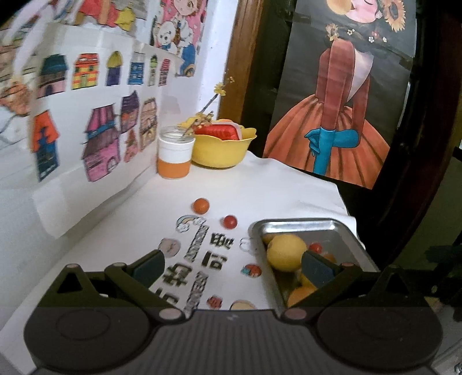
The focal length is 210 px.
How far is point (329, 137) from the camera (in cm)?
84.7
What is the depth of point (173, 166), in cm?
46.1
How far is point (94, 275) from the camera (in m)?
0.082
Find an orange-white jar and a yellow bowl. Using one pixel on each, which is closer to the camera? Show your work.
Orange-white jar: pixel (175, 147), depth ≈ 43.6 cm
Yellow bowl: pixel (210, 151), depth ≈ 51.4 cm
Depths: 43.6 < 51.4
Closer to the camera: orange-white jar
